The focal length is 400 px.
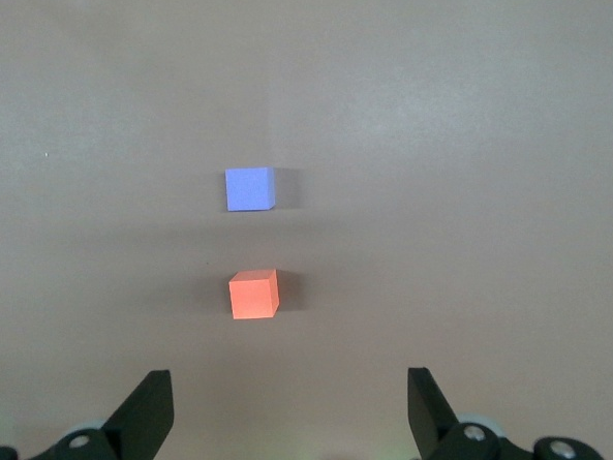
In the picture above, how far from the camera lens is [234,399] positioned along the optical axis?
0.710 m

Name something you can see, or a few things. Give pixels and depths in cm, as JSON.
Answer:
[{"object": "orange block", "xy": [254, 295], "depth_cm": 60.9}, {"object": "purple block", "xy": [248, 187], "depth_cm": 57.7}]

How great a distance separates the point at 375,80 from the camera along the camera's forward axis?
59.0cm

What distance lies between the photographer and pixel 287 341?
682 millimetres

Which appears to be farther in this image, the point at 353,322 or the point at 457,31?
the point at 353,322

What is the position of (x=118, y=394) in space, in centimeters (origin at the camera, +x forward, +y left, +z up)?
(72.9, 34.1, -29.9)

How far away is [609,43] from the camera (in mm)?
550

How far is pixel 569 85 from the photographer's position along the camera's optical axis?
565 millimetres

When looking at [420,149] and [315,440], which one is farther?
[315,440]

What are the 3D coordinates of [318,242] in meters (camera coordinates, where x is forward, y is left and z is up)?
(0.645, -0.020, -0.020)

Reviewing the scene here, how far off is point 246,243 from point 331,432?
36.9 centimetres

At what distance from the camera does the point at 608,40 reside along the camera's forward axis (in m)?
0.549

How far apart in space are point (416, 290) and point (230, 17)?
50.9 cm

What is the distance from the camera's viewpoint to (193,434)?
73.0 cm

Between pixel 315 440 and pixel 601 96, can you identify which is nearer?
pixel 601 96

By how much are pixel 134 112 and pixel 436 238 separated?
515 millimetres

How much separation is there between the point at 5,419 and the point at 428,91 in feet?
3.115

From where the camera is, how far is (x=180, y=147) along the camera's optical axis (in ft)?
2.088
